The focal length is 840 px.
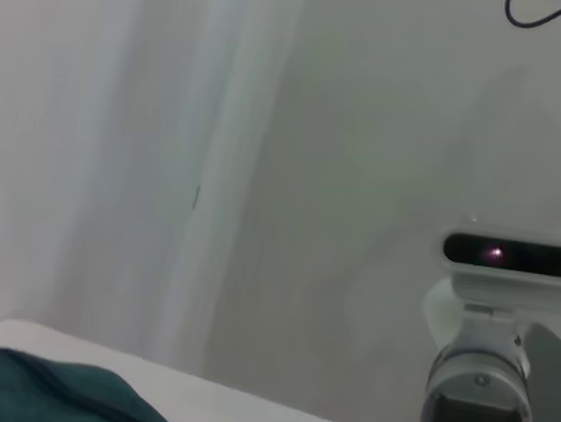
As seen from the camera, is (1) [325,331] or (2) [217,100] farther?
(1) [325,331]

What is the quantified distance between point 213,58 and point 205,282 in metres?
0.47

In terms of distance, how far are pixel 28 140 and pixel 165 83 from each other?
308 mm

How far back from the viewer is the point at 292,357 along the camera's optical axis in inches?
65.56

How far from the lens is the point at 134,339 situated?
4.169ft

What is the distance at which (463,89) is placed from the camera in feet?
5.36

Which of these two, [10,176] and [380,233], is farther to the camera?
[380,233]

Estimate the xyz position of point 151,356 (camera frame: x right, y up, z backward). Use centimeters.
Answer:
(-20.8, -23.4, -136.9)

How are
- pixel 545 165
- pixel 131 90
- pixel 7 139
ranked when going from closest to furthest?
pixel 7 139 < pixel 131 90 < pixel 545 165

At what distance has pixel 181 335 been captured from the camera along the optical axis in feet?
4.91

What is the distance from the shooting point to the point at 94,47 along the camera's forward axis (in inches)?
34.33

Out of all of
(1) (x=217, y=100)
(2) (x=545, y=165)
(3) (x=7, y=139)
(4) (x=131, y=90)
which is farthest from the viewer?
(2) (x=545, y=165)

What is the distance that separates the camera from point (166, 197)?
1.22m

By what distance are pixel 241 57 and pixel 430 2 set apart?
47.7 centimetres

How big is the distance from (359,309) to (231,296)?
0.26 meters

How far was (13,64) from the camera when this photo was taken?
29.22 inches

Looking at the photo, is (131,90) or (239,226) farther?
(239,226)

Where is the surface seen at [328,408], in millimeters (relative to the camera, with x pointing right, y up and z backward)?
(94, -391, -1666)

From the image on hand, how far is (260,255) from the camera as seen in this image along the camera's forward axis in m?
1.66

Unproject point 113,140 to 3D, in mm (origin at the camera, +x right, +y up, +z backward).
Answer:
(-193, 82, -986)

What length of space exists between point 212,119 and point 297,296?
1.607 ft

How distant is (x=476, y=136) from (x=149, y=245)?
0.74 meters

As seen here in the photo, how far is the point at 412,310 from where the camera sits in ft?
5.37
